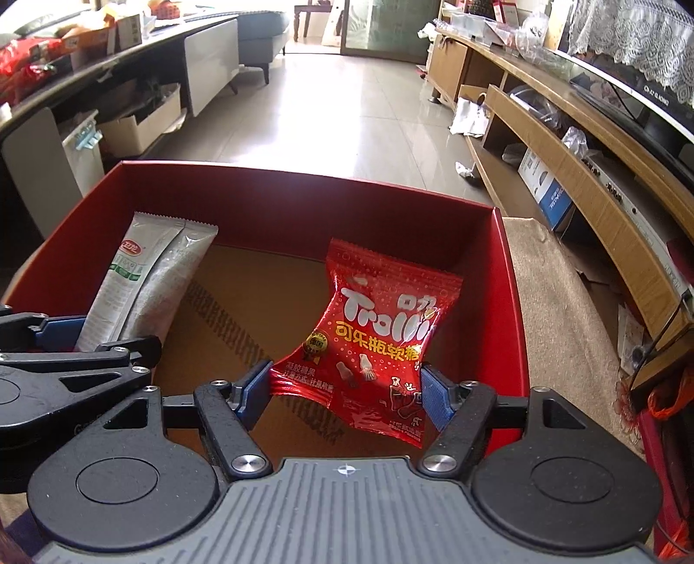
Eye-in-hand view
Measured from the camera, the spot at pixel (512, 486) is 45 millimetres away.
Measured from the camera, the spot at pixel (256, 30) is 1065 millimetres away.
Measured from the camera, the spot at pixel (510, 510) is 39 millimetres away.
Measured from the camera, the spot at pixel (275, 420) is 162 millimetres away.
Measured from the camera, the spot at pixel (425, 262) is 215 millimetres away.
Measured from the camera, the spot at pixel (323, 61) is 1737 millimetres away.
